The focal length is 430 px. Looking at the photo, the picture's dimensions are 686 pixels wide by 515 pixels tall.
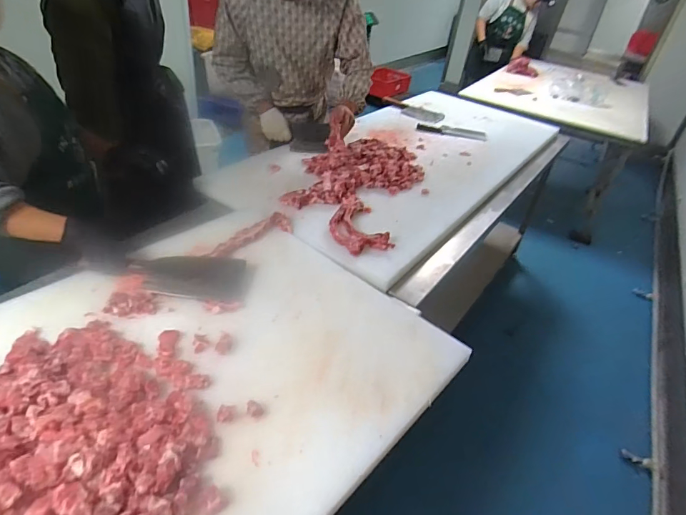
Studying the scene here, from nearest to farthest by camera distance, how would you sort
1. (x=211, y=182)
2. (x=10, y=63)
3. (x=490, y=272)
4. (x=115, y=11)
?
1. (x=10, y=63)
2. (x=115, y=11)
3. (x=211, y=182)
4. (x=490, y=272)

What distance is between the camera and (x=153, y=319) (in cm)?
92.0

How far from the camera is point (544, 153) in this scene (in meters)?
1.893

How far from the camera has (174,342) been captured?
0.868 m

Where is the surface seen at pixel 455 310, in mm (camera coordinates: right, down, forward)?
(561, 262, 2138)

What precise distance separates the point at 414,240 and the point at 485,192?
43.7 centimetres

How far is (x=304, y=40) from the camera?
55.07 inches

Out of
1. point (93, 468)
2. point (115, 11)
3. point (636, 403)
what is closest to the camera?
point (93, 468)

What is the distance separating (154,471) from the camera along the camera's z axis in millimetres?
633

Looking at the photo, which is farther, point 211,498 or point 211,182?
point 211,182

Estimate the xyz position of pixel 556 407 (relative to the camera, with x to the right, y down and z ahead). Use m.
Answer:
(0.920, 0.646, 1.850)

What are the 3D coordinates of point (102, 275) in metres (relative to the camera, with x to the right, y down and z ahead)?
(-0.548, 0.042, 0.977)

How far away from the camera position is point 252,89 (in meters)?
1.506

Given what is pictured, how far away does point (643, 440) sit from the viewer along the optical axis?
1.601m

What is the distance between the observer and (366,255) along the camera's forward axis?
1.169 meters

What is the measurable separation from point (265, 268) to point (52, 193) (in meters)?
0.525

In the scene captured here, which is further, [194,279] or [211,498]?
[194,279]

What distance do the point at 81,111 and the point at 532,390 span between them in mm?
2033

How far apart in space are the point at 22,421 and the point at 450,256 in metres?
1.047

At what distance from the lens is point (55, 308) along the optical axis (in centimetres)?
90.1

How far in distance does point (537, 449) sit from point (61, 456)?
1.771m

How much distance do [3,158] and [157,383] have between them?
579 millimetres

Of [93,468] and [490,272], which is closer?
[93,468]
